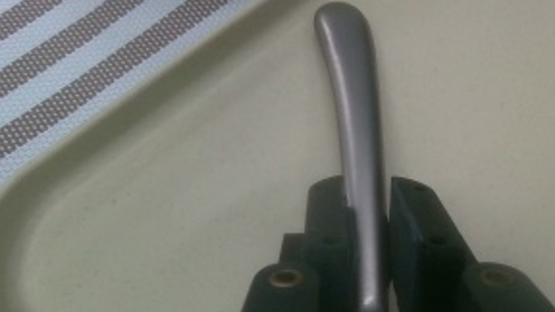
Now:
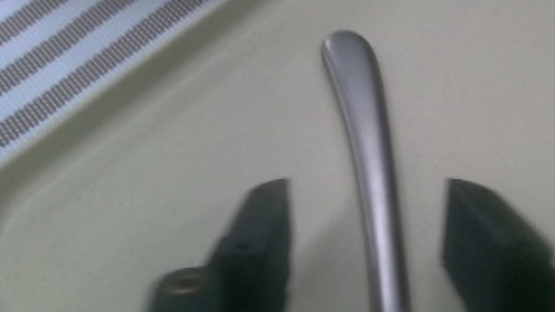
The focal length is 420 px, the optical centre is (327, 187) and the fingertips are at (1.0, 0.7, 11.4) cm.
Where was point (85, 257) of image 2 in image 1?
[121, 264]
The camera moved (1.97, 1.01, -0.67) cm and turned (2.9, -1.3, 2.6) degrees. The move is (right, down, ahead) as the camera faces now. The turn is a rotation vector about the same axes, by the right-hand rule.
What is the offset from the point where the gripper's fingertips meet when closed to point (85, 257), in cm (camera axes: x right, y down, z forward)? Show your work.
In image 1: (121, 264)
Lens distortion: small
With the camera's turn undone = (121, 264) rotated by (-2.9, 1.3, -2.6) degrees = (135, 294)
Shift in x = 135 - 85 = 50 px
Pixels from centre = 135 - 327 = -192 px
Depth = (focal length * move right - pixels from centre * move ahead) / shift = (420 * 1.97 - (-192) * (-0.67)) / 50 = (827.4 - 128.64) / 50 = 698.76 / 50 = 14.0 cm
Right of the camera = (x - centre x) * depth / focal length = (85 - 327) * 14.0 / 420 = -8.1 cm
Down from the camera = (y - centre y) * depth / focal length = (257 - 187) * 14.0 / 420 = 2.3 cm
Offset = (right, down, depth) - fingertips = (-8.1, 2.3, 14.0) - (1.0, 0.7, 11.4) = (-9.1, 1.6, 2.6) cm
Is that point where the fingertips would close? no
